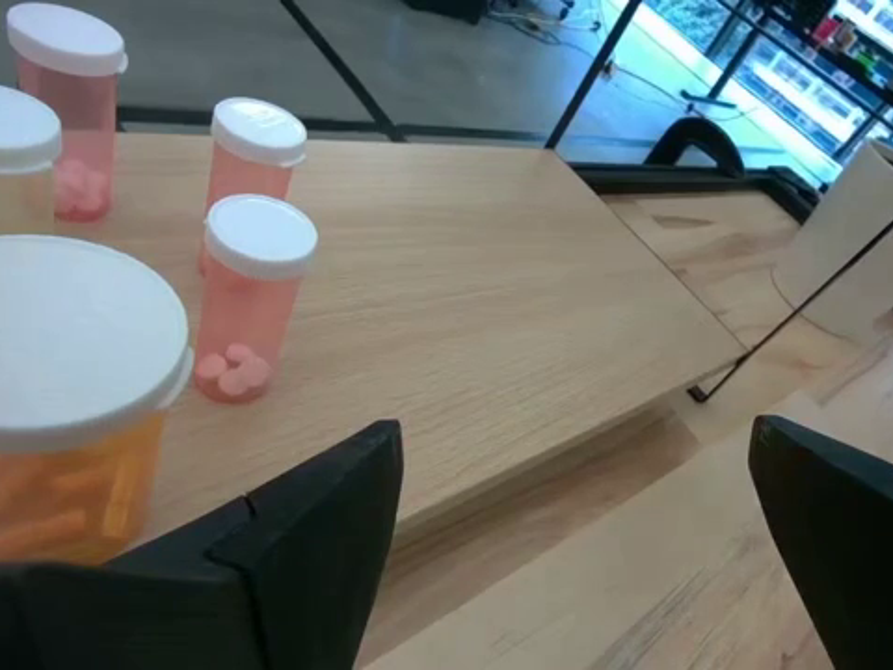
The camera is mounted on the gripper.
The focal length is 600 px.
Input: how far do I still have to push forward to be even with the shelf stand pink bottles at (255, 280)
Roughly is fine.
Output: ~5 cm
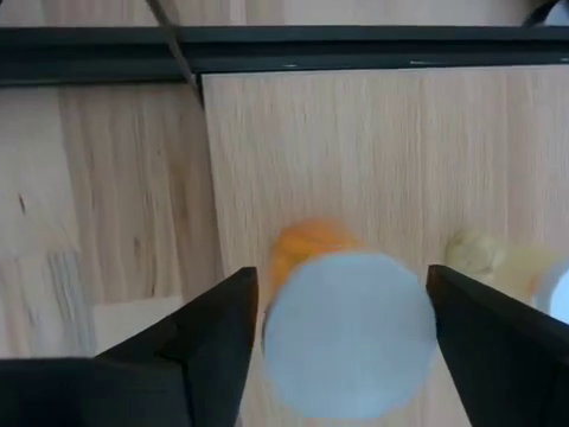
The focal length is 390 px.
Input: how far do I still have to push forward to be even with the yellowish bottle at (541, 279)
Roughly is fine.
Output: ~1 cm
